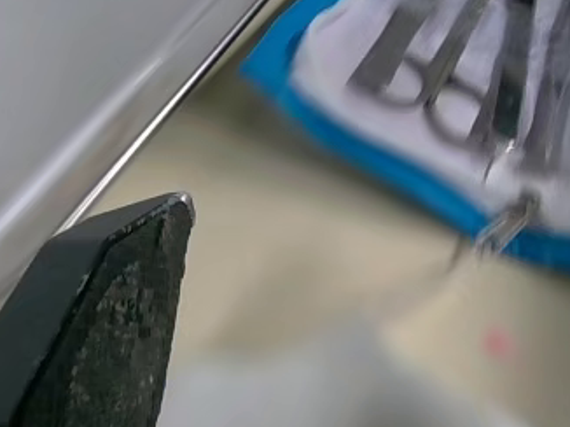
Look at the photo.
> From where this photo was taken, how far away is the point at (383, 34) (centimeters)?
~21.8 centimeters.
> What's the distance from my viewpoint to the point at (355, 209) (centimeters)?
~19.0 centimeters.
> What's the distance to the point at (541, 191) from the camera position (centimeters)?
~19.3 centimeters.
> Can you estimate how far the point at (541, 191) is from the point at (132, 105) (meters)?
~0.120 meters.
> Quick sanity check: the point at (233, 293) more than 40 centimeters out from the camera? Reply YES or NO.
NO.
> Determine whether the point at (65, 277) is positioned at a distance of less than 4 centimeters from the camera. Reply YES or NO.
NO.
